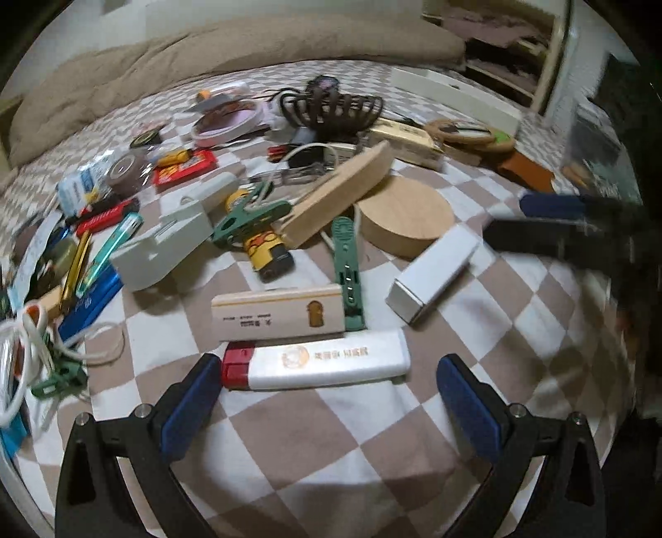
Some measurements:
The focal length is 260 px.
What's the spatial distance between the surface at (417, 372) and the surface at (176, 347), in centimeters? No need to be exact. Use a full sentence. The segment joining the surface at (417, 372) and the surface at (176, 347) has a length of 12 centimeters.
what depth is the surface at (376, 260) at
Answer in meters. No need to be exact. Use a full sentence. The estimated depth of the surface at (376, 260) from the camera is 0.14 meters.
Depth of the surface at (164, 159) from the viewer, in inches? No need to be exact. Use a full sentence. The range from the camera to the surface at (164, 159) is 8 inches.
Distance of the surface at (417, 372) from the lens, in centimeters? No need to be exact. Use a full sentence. The distance from the camera to the surface at (417, 372) is 11 centimeters.
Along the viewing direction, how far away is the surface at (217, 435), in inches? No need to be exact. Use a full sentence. The surface at (217, 435) sits 3 inches from the camera.
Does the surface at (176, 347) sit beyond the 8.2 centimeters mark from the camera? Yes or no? Yes.
